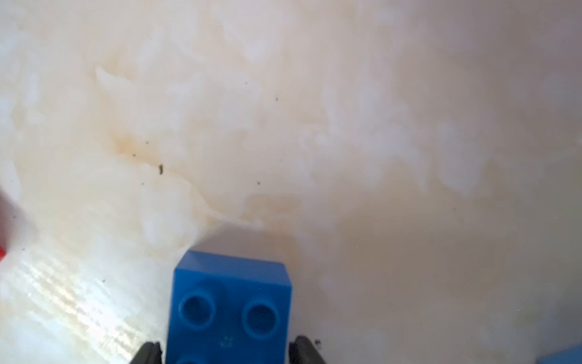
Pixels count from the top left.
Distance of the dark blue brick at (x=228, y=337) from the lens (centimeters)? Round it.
8 cm
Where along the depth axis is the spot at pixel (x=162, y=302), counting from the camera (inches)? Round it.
4 in
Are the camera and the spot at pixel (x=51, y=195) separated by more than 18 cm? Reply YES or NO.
NO
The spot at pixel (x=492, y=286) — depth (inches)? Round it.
5 in
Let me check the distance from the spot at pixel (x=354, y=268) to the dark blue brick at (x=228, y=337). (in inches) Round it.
2 in
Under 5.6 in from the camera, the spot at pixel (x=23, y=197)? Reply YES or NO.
YES
